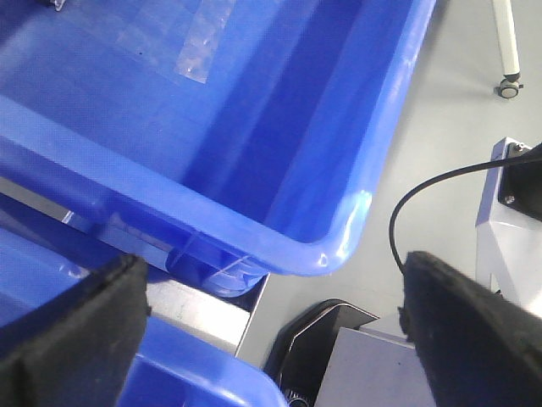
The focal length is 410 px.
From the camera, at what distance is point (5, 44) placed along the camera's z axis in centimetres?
32.7

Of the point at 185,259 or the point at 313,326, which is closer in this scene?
the point at 185,259

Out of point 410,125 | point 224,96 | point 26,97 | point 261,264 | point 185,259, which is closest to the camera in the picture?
point 261,264

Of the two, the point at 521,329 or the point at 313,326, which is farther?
the point at 313,326

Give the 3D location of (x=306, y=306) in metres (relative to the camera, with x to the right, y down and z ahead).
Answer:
(0.093, 0.320, 1.095)

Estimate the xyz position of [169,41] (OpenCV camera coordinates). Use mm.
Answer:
(-95, -133, 389)

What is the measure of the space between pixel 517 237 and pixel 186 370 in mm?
352

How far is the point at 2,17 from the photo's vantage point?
0.33 metres

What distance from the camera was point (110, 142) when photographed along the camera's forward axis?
333 mm

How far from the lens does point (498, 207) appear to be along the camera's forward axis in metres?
0.40

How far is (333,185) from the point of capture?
0.23m

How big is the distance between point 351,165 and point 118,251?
17.8 cm

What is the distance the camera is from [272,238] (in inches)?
7.32

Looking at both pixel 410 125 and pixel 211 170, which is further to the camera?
pixel 410 125

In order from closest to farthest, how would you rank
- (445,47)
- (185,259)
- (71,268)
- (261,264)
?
(71,268)
(261,264)
(185,259)
(445,47)

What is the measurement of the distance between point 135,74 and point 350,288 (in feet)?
3.04

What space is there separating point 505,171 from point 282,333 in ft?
2.55

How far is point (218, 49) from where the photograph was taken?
40.6 centimetres

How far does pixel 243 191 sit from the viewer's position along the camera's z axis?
14.29 inches

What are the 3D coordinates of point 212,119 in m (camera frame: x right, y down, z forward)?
(-0.053, -0.060, 0.378)

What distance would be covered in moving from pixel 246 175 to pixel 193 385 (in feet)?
0.74

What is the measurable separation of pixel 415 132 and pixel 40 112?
1.27 metres

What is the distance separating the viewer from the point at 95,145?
0.578 ft
